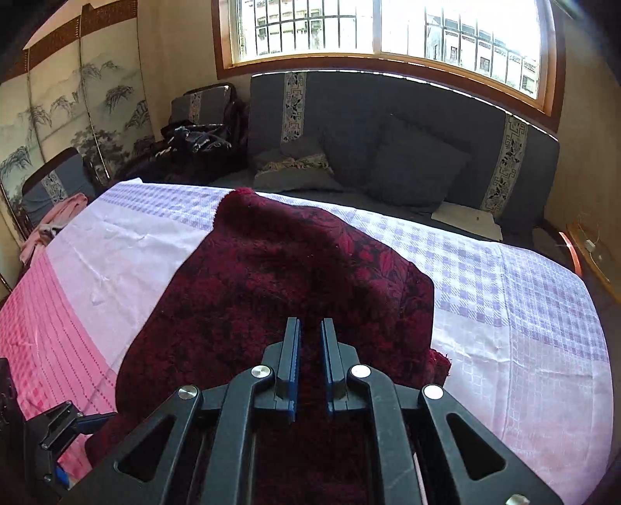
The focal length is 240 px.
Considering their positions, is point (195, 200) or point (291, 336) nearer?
point (291, 336)

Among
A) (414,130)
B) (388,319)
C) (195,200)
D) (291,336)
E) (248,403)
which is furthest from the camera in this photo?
(414,130)

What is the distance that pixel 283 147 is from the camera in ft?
3.516

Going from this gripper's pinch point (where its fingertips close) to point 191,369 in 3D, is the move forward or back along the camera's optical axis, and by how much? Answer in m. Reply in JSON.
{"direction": "back", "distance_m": 0.024}

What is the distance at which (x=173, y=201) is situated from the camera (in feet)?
1.354

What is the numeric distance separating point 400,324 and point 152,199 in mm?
531

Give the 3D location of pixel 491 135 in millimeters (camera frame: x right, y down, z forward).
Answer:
(725, -514, 640)

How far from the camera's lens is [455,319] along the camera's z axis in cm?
21.9

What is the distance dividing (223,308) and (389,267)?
98 mm

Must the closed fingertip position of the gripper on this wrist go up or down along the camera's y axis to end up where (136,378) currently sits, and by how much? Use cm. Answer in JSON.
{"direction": "down", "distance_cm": 3.3}

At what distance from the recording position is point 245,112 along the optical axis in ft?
3.812

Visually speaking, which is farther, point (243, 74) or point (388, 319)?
point (243, 74)

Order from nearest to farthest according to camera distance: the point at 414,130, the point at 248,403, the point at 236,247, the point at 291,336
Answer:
the point at 248,403
the point at 291,336
the point at 236,247
the point at 414,130

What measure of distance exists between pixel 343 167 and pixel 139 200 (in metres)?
0.846

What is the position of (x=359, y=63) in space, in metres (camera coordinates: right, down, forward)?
(0.241, -0.954, 0.815)

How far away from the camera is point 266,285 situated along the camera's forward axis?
131mm

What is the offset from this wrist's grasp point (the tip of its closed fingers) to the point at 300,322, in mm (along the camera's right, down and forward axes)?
(-5, -7, -9)

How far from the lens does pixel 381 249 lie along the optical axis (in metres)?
0.143

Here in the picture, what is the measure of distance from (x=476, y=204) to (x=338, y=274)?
103.0cm

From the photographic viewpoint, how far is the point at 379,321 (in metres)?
0.117

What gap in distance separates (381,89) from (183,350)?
1.057 meters

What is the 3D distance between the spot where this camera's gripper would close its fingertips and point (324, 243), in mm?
49

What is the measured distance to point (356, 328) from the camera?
0.118m

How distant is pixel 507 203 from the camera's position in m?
0.749

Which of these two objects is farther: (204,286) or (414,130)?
(414,130)

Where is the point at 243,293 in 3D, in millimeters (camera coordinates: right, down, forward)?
(-36, 16, 129)

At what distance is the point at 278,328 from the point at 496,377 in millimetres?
224
